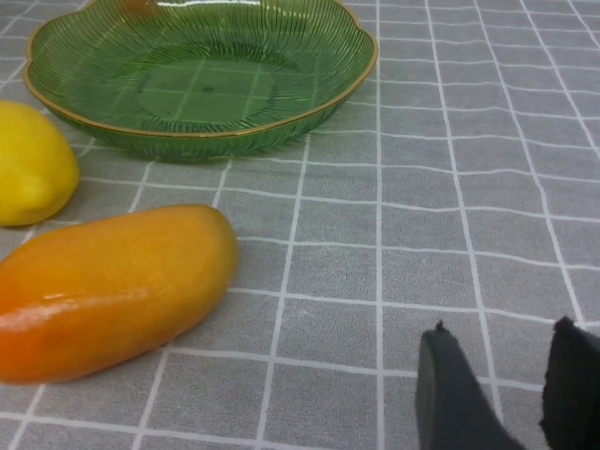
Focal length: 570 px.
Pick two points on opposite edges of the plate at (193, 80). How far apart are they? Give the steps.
Real size ≈ 21.6 cm
Edges: (24, 80), (362, 80)
Apparent size = 362 - 24 = 338 px
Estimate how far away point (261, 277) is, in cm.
29.4
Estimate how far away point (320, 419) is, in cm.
23.6
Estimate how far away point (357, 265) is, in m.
0.30
